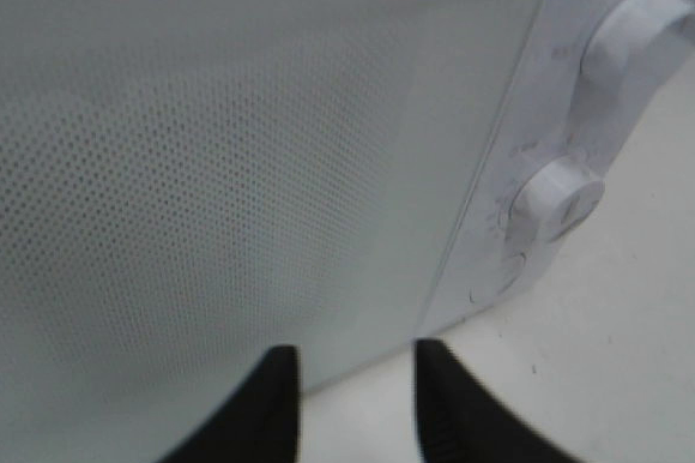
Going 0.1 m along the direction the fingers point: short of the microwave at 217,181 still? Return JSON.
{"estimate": false}
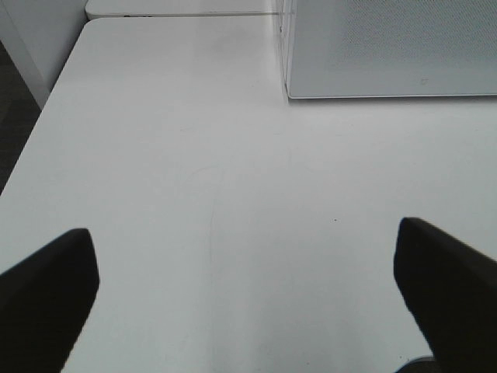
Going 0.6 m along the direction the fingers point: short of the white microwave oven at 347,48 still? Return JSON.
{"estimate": false}
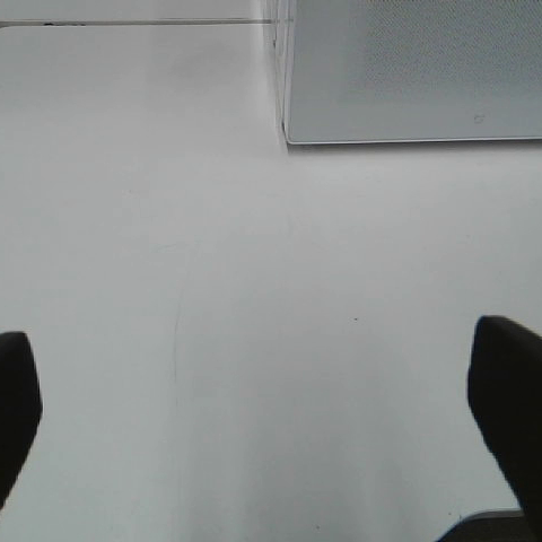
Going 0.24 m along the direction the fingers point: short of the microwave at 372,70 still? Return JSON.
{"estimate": true}
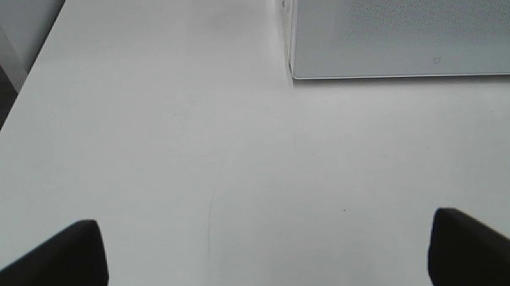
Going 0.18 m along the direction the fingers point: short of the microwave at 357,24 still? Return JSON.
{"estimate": true}
